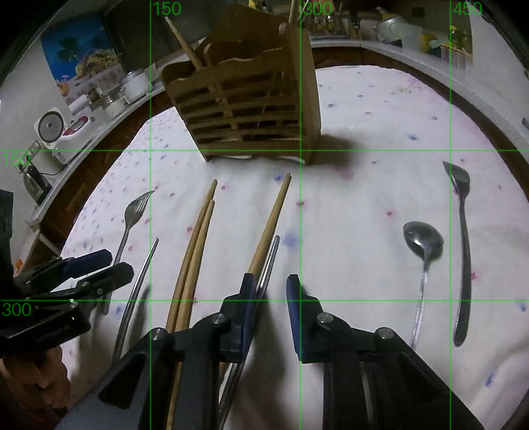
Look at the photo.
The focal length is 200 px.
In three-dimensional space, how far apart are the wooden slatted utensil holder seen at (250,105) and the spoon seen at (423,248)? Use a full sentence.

The straight-line distance between the wooden slatted utensil holder seen at (250,105) and the spoon seen at (423,248) is 7.2 inches.

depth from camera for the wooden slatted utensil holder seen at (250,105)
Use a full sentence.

From the lens, the wooden slatted utensil holder seen at (250,105) is about 6.3 inches away.

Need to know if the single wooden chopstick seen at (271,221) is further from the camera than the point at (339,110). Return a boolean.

False

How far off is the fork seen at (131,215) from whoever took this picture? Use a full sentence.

The scene depth at the fork seen at (131,215) is 8.7 inches.

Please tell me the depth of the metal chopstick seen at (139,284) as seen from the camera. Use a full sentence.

The photo places the metal chopstick seen at (139,284) at a depth of 6.2 inches.

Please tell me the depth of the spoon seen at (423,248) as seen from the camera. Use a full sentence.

Along the camera's viewing axis, the spoon seen at (423,248) is 4.4 inches out.

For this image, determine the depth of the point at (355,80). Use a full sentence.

From the viewpoint of this photo, the point at (355,80) is 12.6 inches away.

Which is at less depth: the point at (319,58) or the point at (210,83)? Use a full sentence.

From the camera's viewpoint, the closer of the point at (319,58) and the point at (210,83) is the point at (210,83).

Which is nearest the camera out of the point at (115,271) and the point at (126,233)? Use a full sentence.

Between the point at (115,271) and the point at (126,233), the lens is nearest to the point at (115,271).

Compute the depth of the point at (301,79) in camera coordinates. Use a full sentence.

From the viewpoint of this photo, the point at (301,79) is 5.1 inches away.

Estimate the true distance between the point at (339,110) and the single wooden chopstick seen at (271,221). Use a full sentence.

A string stretched from the point at (339,110) to the single wooden chopstick seen at (271,221) would measure 8.4 inches.

